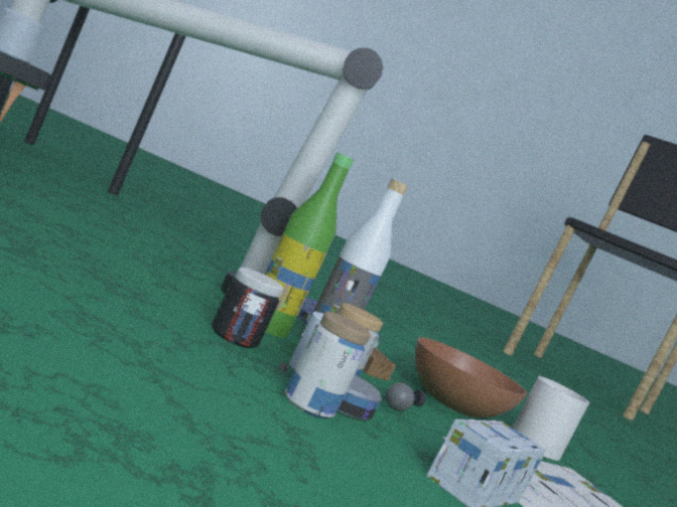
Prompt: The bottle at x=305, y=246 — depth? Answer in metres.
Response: 1.118 m

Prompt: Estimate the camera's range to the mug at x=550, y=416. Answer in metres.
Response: 1.182 m

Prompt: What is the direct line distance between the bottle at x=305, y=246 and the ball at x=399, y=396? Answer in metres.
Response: 0.269 m

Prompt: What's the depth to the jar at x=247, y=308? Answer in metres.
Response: 0.974 m

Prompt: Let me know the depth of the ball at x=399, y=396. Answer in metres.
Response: 1.019 m

